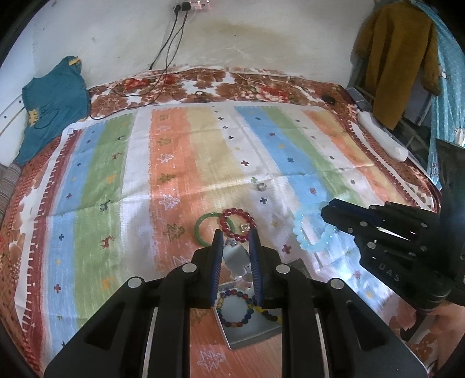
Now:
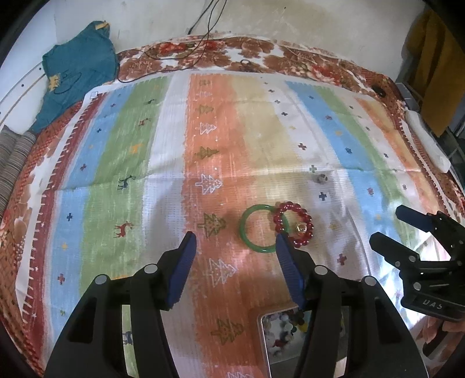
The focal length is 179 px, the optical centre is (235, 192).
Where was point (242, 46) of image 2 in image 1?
[197, 77]
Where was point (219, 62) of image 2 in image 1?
[176, 96]
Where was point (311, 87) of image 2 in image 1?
[258, 108]
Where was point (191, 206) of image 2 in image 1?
[157, 219]
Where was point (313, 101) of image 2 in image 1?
[259, 122]
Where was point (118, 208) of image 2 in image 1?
[101, 227]
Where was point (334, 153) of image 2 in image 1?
[275, 164]
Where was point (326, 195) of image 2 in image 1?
[267, 200]
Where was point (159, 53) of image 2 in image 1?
[124, 89]
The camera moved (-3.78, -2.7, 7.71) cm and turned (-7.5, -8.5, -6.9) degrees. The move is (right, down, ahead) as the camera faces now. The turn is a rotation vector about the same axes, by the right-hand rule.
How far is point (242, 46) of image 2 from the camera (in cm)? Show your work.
Match in image 1: (197, 77)
Lens distortion: too large to triangulate
Depth ≈ 59.2 cm
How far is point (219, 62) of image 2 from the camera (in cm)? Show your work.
Match in image 1: (176, 96)
Lens distortion: too large to triangulate
Depth ≈ 53.5 cm
